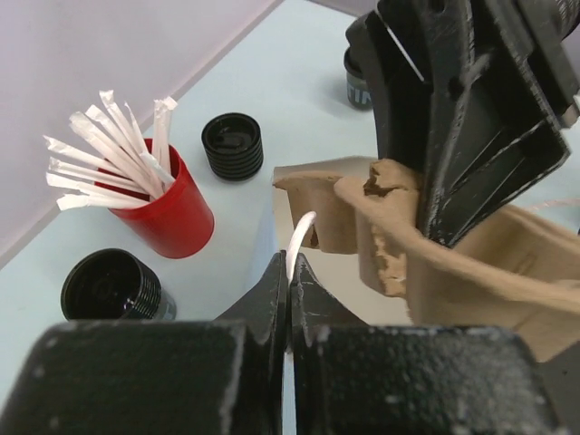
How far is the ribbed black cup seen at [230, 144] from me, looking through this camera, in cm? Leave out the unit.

55

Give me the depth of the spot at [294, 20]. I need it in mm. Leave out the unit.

777

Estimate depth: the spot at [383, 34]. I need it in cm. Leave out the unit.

18

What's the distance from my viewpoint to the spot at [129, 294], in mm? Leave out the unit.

450

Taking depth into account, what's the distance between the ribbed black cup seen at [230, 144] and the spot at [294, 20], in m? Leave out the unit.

0.41

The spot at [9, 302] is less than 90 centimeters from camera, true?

yes

